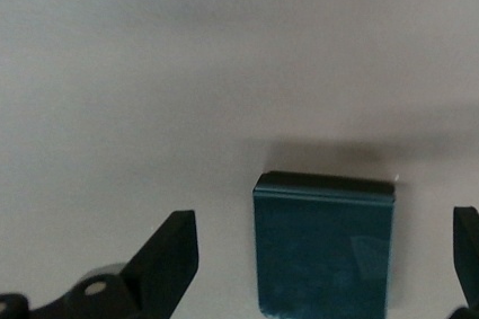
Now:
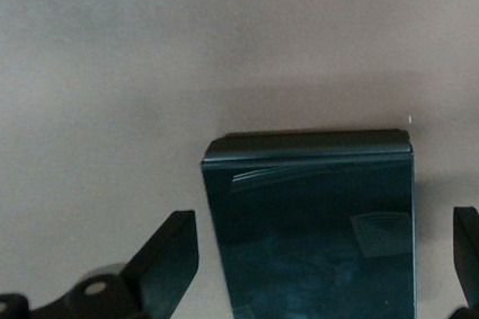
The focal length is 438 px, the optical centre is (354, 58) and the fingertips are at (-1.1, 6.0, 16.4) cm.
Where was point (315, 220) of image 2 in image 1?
[325, 238]
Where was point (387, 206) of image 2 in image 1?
[375, 234]
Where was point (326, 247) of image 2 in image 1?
[330, 258]
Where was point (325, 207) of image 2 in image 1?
[332, 230]
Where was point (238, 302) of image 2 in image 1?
[263, 290]
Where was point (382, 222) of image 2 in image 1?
[372, 244]
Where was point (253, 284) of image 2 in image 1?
[275, 278]
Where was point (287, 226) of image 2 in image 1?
[305, 240]
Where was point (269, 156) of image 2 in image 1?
[298, 191]
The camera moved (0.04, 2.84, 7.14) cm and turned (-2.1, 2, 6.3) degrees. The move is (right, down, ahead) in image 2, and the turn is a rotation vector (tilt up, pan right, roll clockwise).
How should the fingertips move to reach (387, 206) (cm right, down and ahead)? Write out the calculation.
Match in image 1: (375, 234)
Lens distortion: small
With the camera's turn undone = (375, 234) rotated by (2.1, -2, -6.3) degrees = (378, 213)
Shift in x = 378 − 387 = -9 px, too small to triangulate
Estimated depth ≈ 15.1 cm
Right of the camera = (x − centre x) × depth / focal length = (387 − 354) × 15.1 / 438 = 1.1 cm
Down from the camera = (y − centre y) × depth / focal length = (206 − 58) × 15.1 / 438 = 5.1 cm
From the fingertips = (right, down, depth) − fingertips = (1.1, 5.1, 15.1) − (-1.1, 6.0, 16.4) = (2.2, -0.9, -1.3) cm
If I closed now, would that point be between the fingertips? maybe
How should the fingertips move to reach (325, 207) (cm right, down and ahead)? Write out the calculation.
Match in image 1: (332, 230)
Lens distortion: small
With the camera's turn undone = (332, 230) rotated by (2.1, -2, -6.3) degrees = (335, 214)
Shift in x = 335 − 325 = 10 px
Pixels from centre = 335 − 354 = -19 px
Depth = (focal length × move right − pixels from centre × move ahead) / shift = (438 × 0.04 − (-19) × 7.14) / 10 = (17.52 − (-135.66)) / 10 = 153.18 / 10 = 15.3 cm
Right of the camera = (x − centre x) × depth / focal length = (325 − 354) × 15.3 / 438 = -1.0 cm
Down from the camera = (y − centre y) × depth / focal length = (207 − 58) × 15.3 / 438 = 5.2 cm
From the fingertips = (right, down, depth) − fingertips = (-1.0, 5.2, 15.3) − (-1.1, 6.0, 16.4) = (0.1, -0.8, -1.1) cm
If I closed now, would that point be between the fingertips? yes
